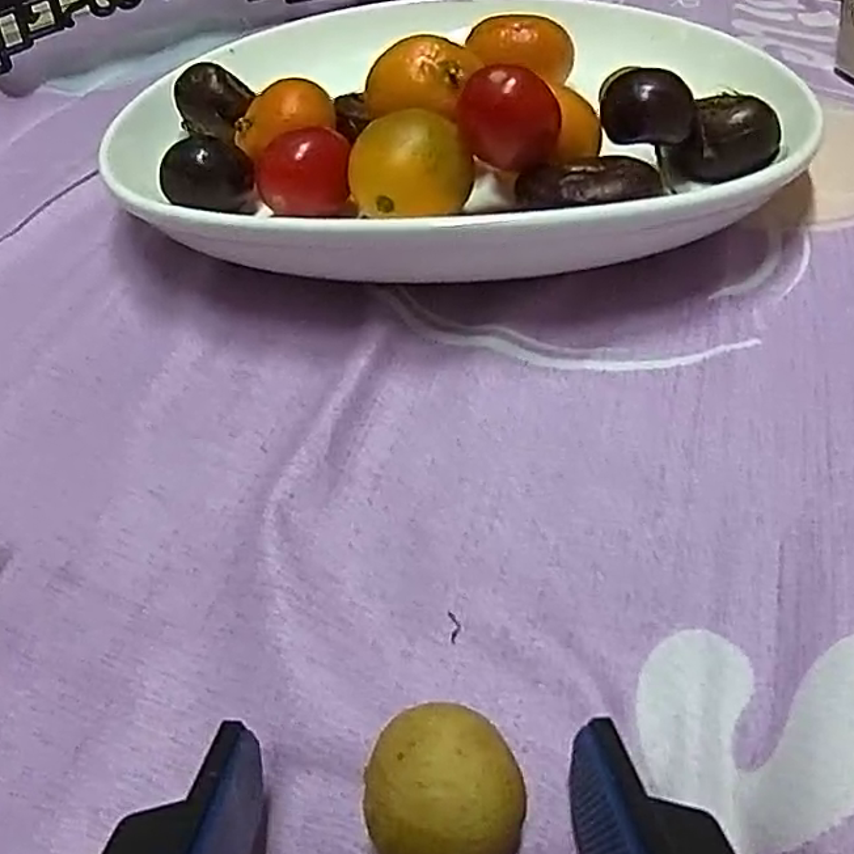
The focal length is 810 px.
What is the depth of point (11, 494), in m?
0.184
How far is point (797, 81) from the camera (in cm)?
23.8
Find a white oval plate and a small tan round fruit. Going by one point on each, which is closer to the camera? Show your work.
White oval plate: pixel (333, 51), depth ≈ 32.7 cm
Small tan round fruit: pixel (442, 772), depth ≈ 10.9 cm
Depths: 10.9 < 32.7
Closer to the camera: small tan round fruit
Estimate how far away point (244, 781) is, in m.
0.110
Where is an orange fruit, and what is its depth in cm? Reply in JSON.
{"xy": [419, 68], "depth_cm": 21.5}
